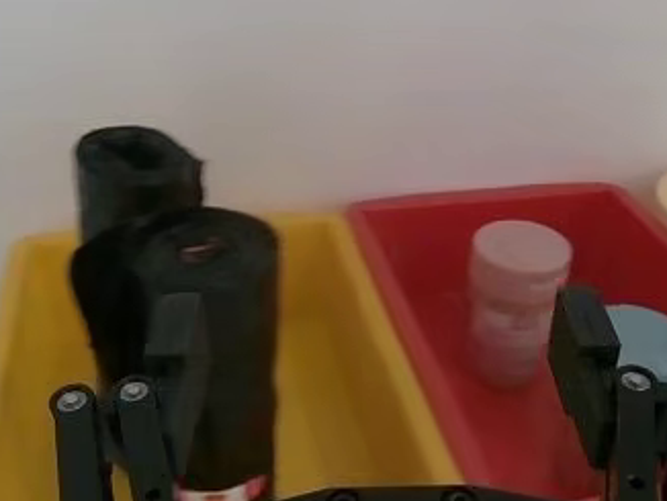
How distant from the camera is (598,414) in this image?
146 millimetres

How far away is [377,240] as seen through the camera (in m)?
0.46

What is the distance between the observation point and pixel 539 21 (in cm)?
44.7

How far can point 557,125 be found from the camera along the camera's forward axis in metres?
0.48

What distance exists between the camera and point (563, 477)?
0.41 metres

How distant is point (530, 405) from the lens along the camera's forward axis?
0.45 m

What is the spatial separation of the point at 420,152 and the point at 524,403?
156mm

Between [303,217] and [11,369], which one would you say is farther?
[303,217]

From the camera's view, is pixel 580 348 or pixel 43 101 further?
pixel 43 101

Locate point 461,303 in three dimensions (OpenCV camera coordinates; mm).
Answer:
(82, 34, 516)

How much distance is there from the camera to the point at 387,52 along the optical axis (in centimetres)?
43.2

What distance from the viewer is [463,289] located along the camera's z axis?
1.706 ft

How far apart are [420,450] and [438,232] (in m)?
0.19

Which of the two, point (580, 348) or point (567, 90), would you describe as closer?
point (580, 348)

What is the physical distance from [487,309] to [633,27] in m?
0.19

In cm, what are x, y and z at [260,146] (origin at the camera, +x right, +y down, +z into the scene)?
(-3.9, -5.7, 44.0)

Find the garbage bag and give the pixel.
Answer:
(224,295)

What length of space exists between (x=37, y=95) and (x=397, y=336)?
0.21 meters
